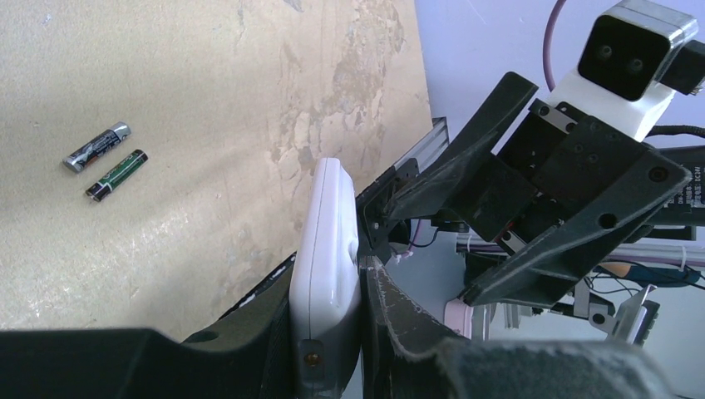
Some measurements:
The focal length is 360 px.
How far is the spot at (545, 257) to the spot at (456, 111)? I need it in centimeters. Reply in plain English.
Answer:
A straight line from the spot at (545, 257) to the spot at (456, 111) would be 63.0 centimeters long.
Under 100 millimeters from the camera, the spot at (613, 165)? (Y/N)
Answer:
N
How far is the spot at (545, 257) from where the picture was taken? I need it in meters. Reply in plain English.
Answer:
The spot at (545, 257) is at a depth of 0.177 meters.
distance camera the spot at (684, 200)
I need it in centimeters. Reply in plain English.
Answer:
The z-distance from the camera to the spot at (684, 200) is 23.4 centimeters.
